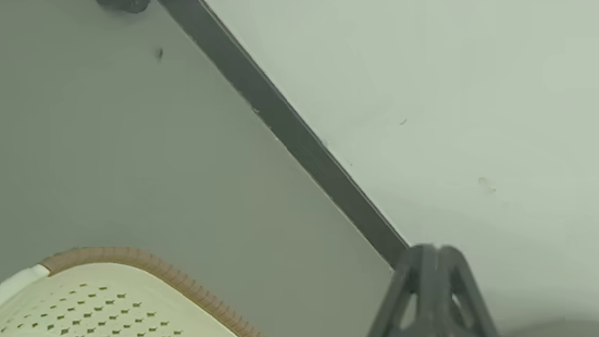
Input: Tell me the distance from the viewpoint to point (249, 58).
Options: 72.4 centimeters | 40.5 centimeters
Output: 72.4 centimeters
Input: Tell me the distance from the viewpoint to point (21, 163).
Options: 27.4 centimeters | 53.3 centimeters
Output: 53.3 centimeters
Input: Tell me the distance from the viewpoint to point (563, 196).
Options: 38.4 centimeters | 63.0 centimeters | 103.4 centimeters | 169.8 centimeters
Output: 63.0 centimeters
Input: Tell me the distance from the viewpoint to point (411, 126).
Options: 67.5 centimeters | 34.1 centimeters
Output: 67.5 centimeters
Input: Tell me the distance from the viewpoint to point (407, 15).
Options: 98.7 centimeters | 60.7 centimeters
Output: 60.7 centimeters
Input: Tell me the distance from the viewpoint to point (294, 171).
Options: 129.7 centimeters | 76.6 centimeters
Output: 76.6 centimeters
